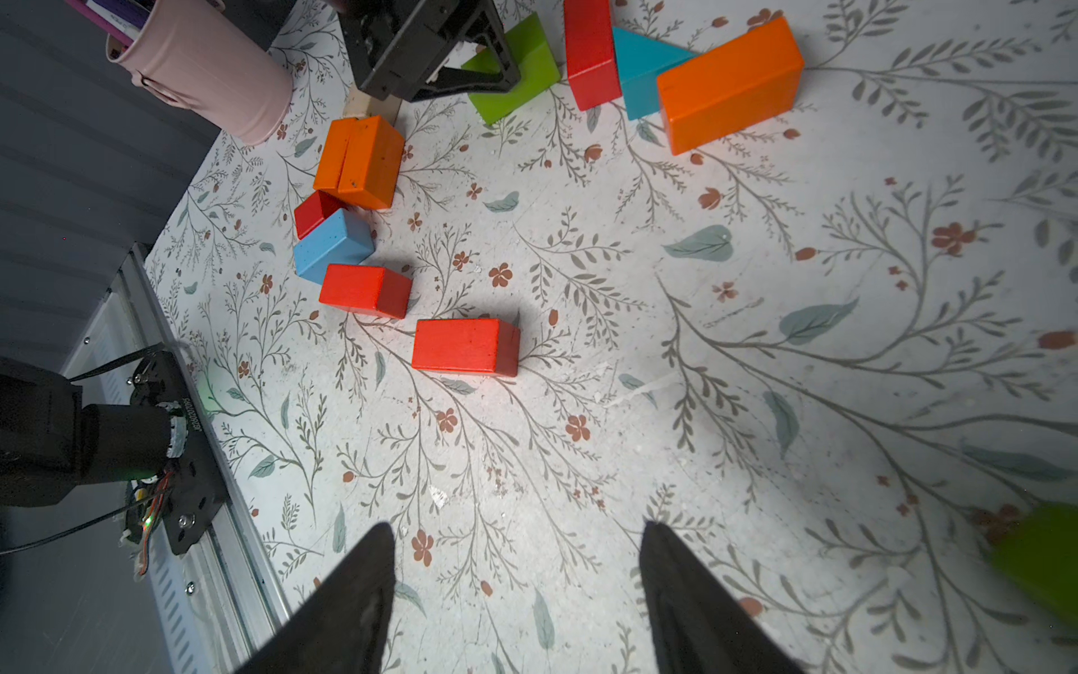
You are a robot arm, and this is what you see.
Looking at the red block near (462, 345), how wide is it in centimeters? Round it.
To fit around the red block near (462, 345), the fingers should spread 3 cm.
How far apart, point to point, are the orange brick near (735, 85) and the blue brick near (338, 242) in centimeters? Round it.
From the orange brick near (735, 85) to the blue brick near (338, 242) it is 27 cm.
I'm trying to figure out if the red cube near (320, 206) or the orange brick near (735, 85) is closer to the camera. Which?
Checking the red cube near (320, 206) against the orange brick near (735, 85), the one with less depth is the orange brick.
